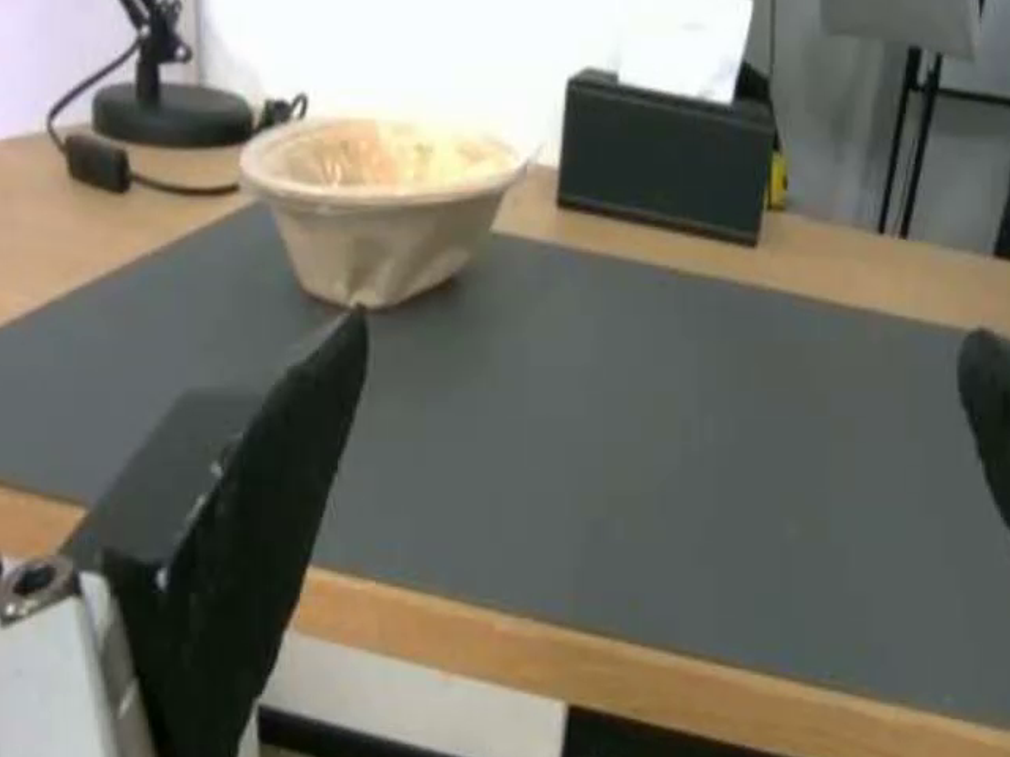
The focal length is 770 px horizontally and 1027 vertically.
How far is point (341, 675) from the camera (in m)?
1.22
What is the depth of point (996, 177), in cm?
280.3
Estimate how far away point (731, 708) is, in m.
0.29
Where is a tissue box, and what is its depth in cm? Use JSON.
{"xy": [647, 158], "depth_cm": 72.5}
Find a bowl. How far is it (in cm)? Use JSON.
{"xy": [384, 205], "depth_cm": 42.7}
